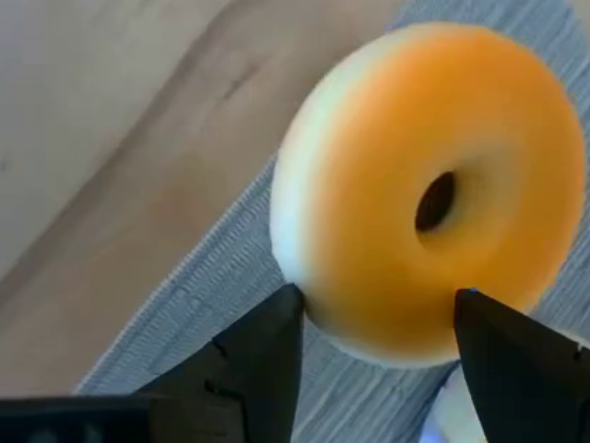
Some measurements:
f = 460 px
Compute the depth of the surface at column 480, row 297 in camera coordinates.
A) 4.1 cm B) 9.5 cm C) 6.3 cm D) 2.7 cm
B
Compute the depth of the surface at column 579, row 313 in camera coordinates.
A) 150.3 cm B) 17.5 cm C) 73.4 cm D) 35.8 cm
B
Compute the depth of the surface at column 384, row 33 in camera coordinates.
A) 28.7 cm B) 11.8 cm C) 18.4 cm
B
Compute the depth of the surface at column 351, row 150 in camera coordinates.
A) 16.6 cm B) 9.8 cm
B
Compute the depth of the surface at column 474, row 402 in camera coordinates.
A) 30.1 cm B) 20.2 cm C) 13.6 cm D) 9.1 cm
D
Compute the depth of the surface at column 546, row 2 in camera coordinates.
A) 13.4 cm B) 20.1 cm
A
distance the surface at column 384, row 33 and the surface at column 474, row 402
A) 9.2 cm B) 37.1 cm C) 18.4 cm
A
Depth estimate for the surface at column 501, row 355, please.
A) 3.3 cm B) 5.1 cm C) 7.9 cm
C
